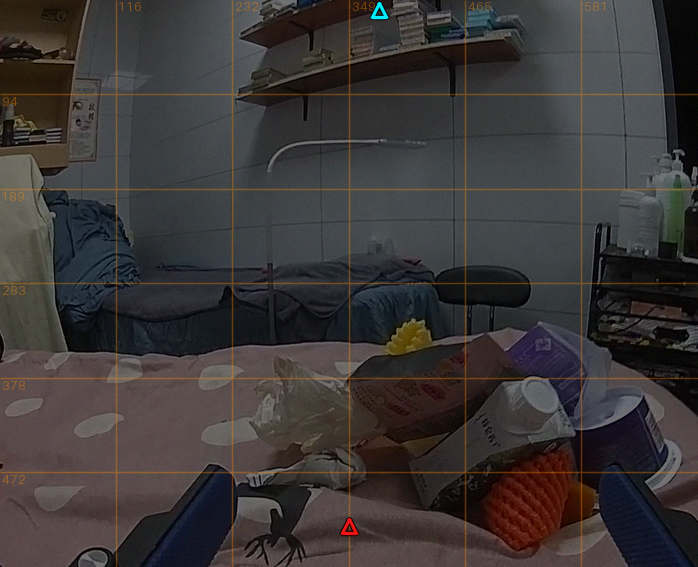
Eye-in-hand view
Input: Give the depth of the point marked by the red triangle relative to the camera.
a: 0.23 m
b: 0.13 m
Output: a: 0.23 m
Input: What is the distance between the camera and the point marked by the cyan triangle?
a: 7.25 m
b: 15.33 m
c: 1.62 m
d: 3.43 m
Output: c: 1.62 m
